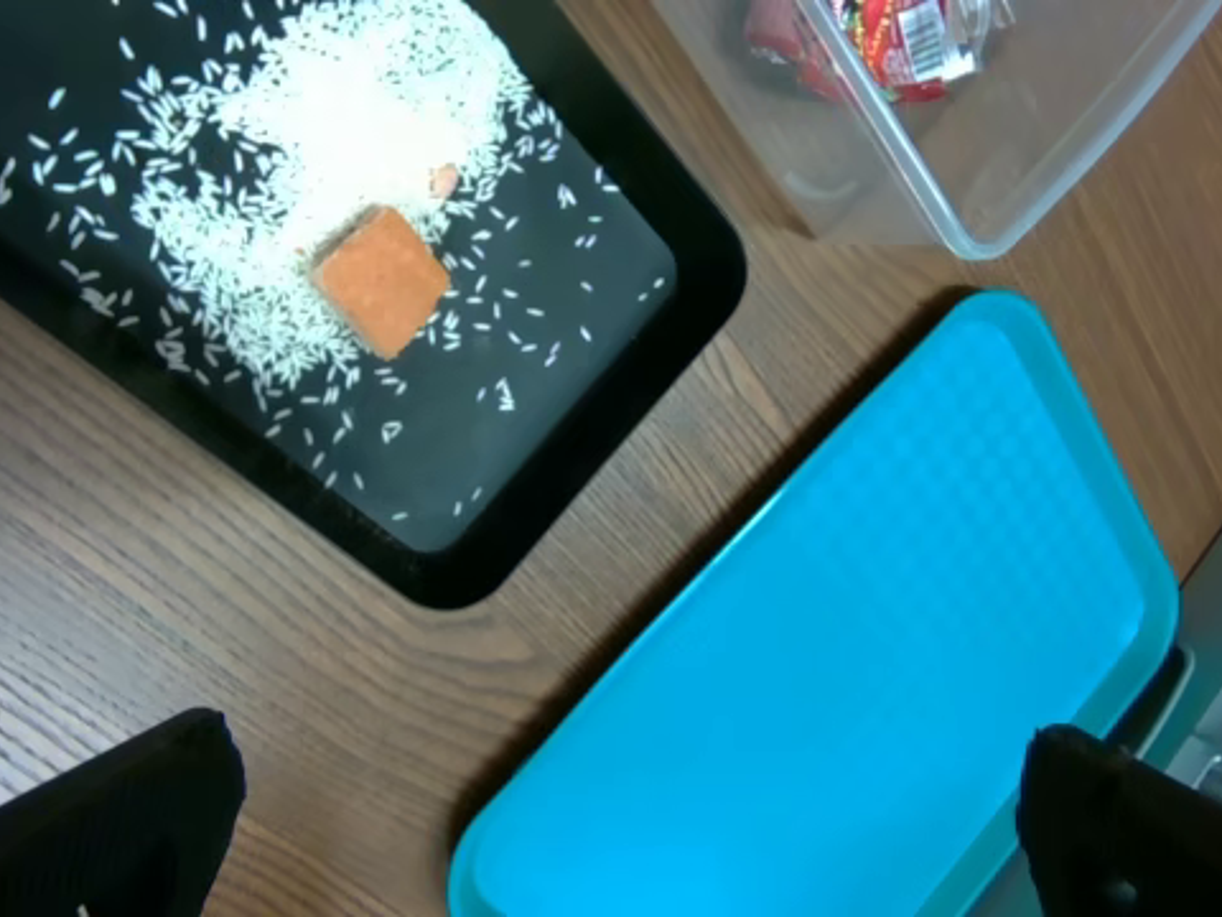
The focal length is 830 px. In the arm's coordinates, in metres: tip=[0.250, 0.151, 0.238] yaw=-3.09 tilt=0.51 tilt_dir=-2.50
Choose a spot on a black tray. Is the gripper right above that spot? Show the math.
Black tray: at (439, 497)
Going straight down, the gripper lands at: (360, 442)
Offset right in the image ≈ 0.030 m
Offset up in the image ≈ -0.024 m
Image right, in the arm's axes = (cos(yaw), sin(yaw)) = (cos(-3.09), sin(-3.09)) = (-0.999, -0.052)
Image up, in the arm's axes = (-sin(yaw), cos(yaw)) = (0.052, -0.999)
Move = offset right · image right + offset up · image up = 0.030 · (-0.999, -0.052) + (-0.024) · (0.052, -0.999) = (-0.031, 0.022) m
New position = tip + move = (0.250, 0.151) + (-0.031, 0.022) = (0.219, 0.173) m
Distance to move = √((-0.031)² + 0.022²) = 0.038 m
Lined up (within 0.02 m)? 0.038 ≥ 0.02, so no
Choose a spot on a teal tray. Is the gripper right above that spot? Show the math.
Teal tray: at (930, 610)
Going straight down, the gripper lands at: (360, 442)
Offset right in the image ≈ 0.294 m
Offset up in the image ≈ -0.110 m
Image right, in the arm's axes = (cos(yaw), sin(yaw)) = (cos(-3.09), sin(-3.09)) = (-0.999, -0.052)
Image up, in the arm's axes = (-sin(yaw), cos(yaw)) = (0.052, -0.999)
Move = offset right · image right + offset up · image up = 0.294 · (-0.999, -0.052) + (-0.110) · (0.052, -0.999) = (-0.299, 0.095) m
New position = tip + move = (0.250, 0.151) + (-0.299, 0.095) = (-0.049, 0.246) m
Distance to move = √((-0.299)² + 0.095²) = 0.314 m
Lined up (within 0.02 m)? 0.314 ≥ 0.02, so no
